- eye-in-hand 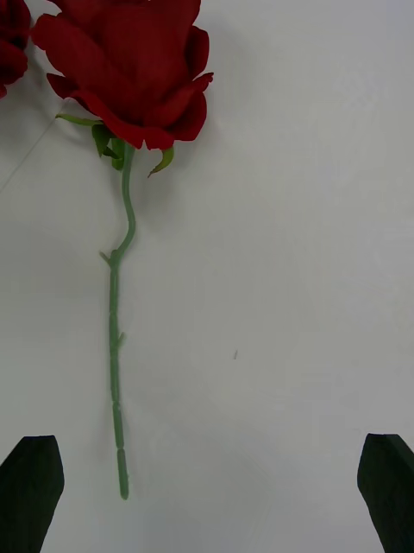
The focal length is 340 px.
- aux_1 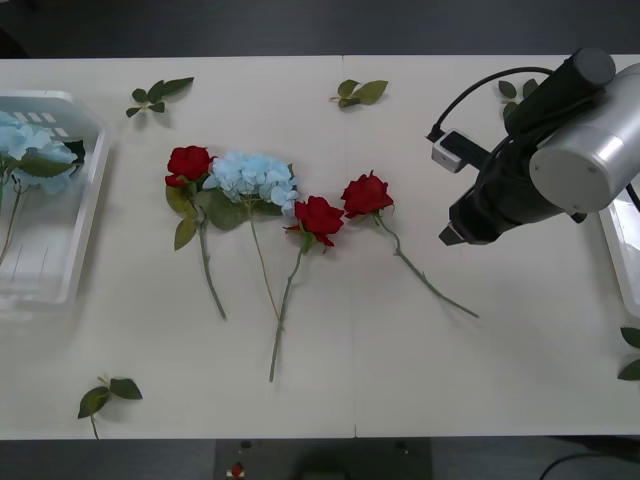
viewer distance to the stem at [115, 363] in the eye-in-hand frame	23.9 centimetres
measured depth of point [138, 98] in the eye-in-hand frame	16.0 centimetres
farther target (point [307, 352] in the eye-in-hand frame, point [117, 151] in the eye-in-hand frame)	point [307, 352] in the eye-in-hand frame
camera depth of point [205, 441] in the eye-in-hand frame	25.0 centimetres
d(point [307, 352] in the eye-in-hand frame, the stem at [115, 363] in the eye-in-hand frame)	13.5 centimetres
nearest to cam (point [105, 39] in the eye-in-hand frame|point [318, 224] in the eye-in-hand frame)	point [105, 39] in the eye-in-hand frame
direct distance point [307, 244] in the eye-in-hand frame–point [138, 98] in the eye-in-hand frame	13.3 centimetres
